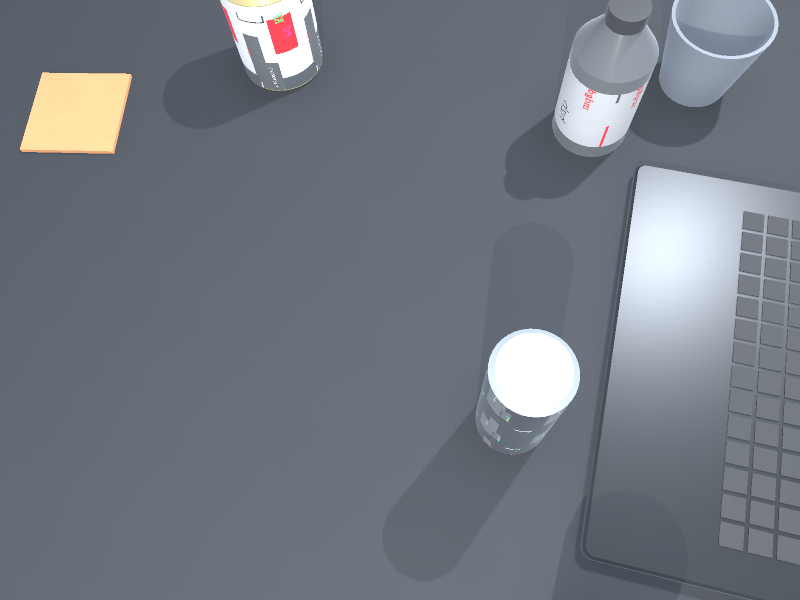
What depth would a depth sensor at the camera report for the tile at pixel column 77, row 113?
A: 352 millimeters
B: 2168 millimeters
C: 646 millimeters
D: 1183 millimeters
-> C
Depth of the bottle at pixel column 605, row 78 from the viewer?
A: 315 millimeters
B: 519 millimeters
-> B
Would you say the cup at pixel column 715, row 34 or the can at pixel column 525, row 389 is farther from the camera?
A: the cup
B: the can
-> A
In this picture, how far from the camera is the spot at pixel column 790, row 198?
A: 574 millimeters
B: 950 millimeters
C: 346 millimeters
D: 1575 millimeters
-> A
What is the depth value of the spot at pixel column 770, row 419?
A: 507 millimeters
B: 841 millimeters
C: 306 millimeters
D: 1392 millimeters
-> A
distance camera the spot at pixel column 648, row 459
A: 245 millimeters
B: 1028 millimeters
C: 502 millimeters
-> C
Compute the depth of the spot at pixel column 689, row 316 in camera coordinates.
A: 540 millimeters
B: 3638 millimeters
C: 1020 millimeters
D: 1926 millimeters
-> A
